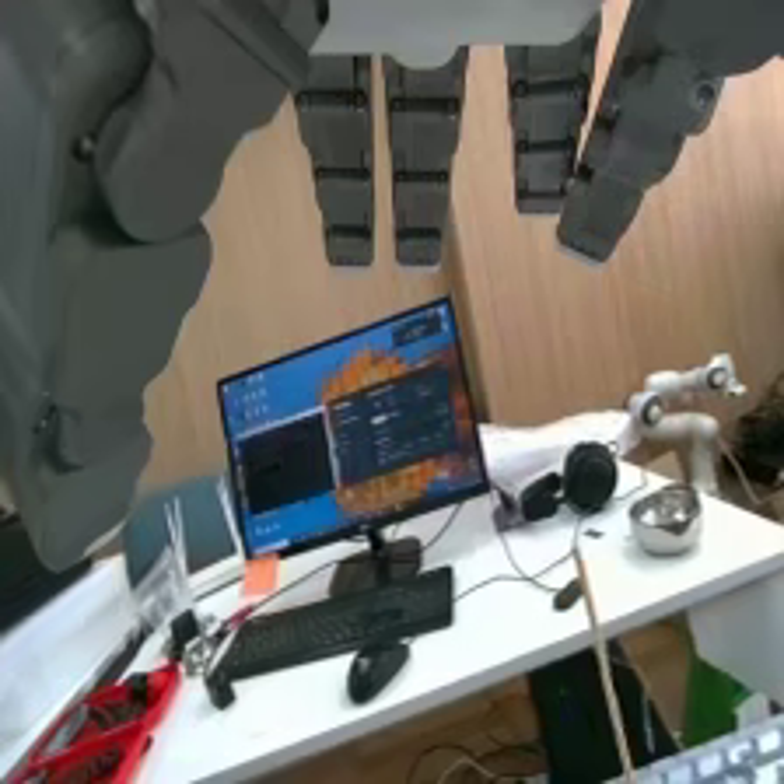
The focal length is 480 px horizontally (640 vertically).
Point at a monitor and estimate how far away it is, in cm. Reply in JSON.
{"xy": [372, 428], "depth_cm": 102.9}
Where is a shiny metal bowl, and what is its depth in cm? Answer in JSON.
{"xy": [666, 519], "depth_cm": 75.4}
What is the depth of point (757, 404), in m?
2.730
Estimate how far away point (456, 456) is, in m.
1.002
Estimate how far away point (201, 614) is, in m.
1.158
